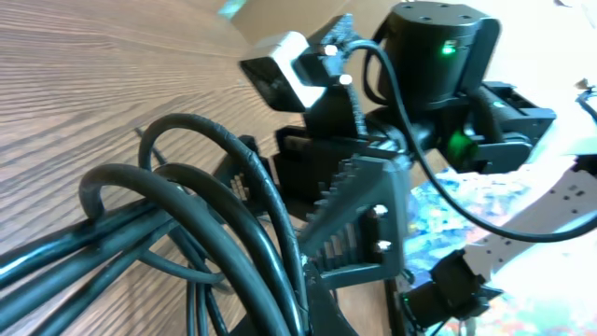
depth at the spot at column 355, row 136	19.1 cm
lens-to-spot at column 574, row 277 distance	91.9 cm
distance the spot at column 244, row 265 to the spot at column 396, row 235	10.7 cm
estimated depth of the spot at column 130, row 305	20.2 cm
larger camera distance the spot at column 374, row 46 or the spot at column 396, row 235	the spot at column 374, row 46
the spot at column 460, row 24 depth estimate	18.6 cm
the spot at column 574, row 277 distance from the spot at column 460, row 24	112.4 cm
